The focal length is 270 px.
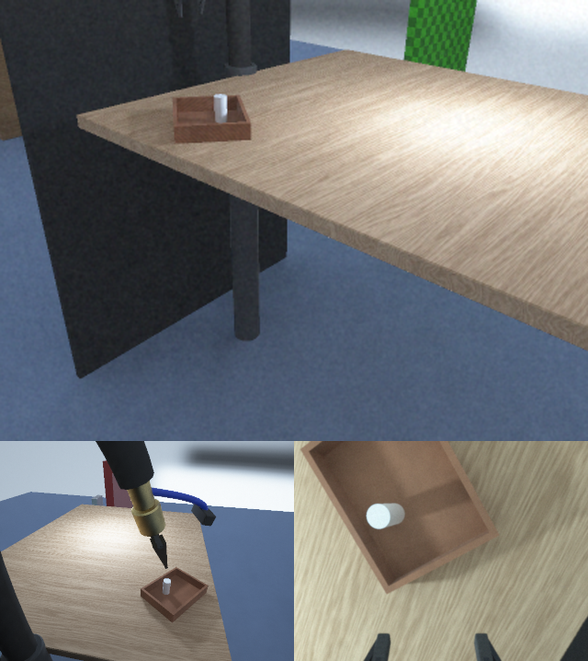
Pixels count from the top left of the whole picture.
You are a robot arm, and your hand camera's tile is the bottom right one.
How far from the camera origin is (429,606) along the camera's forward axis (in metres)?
0.340

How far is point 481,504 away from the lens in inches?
10.77

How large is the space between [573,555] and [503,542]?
78 millimetres

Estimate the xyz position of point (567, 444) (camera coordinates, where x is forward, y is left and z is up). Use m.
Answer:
(0.283, -0.133, 0.112)

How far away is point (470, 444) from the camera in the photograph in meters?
0.297

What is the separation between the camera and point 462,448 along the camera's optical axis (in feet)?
0.980

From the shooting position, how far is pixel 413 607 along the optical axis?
1.129 feet

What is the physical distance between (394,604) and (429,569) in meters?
0.087

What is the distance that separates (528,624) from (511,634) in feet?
0.078

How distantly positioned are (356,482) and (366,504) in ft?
0.092

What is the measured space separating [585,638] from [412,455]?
28.50 inches

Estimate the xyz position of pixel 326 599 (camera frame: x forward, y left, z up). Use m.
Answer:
(0.362, 0.158, -0.067)

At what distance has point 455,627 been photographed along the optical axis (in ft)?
1.117

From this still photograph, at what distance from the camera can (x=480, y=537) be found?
280 mm

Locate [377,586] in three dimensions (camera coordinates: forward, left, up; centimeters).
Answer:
(34.6, 8.3, -4.6)

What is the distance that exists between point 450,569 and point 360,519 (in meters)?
0.127

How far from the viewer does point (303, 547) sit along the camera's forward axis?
0.352 m

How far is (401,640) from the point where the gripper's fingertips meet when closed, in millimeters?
245

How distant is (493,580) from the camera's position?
322 millimetres
